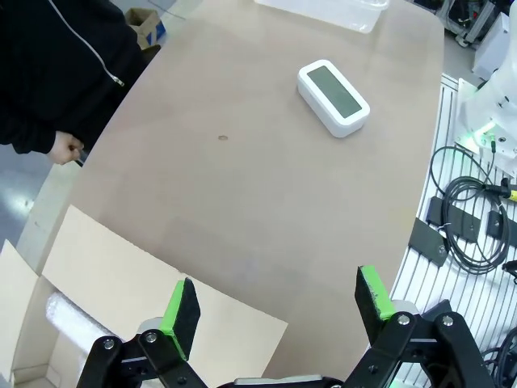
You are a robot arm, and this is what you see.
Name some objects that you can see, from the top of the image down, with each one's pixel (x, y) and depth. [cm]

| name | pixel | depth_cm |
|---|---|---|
| small cardboard box | [149, 27] | 160.8 |
| white digital clock | [329, 94] | 46.0 |
| open cardboard box | [116, 283] | 33.4 |
| bubble wrap roll | [65, 315] | 34.9 |

